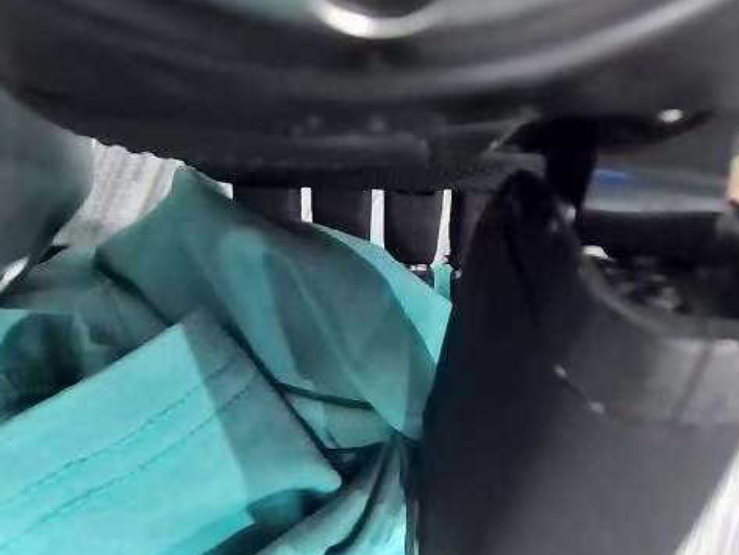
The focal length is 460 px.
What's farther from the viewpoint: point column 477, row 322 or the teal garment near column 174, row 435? The teal garment near column 174, row 435.
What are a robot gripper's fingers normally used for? Grasping and holding objects
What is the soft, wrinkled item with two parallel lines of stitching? It is a piece of teal cloth, probably a garment.
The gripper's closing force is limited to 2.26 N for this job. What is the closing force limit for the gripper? 2.26 N
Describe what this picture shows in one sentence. A close-up view past dark gripper parts shows crumpled teal fabric with stitched seams lying beside a smooth black part.
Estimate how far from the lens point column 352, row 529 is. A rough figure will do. 0.09 m.
